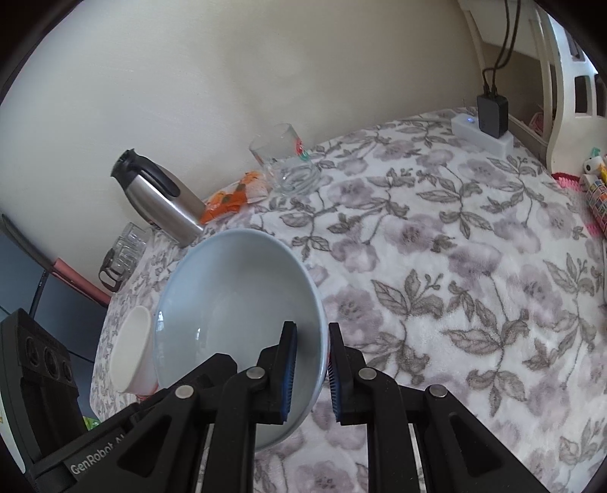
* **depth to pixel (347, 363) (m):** 0.08
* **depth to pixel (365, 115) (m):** 0.44
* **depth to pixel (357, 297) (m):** 0.25
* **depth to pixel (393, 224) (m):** 0.27
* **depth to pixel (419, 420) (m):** 0.06
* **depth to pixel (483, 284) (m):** 0.19
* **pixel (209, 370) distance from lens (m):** 0.12
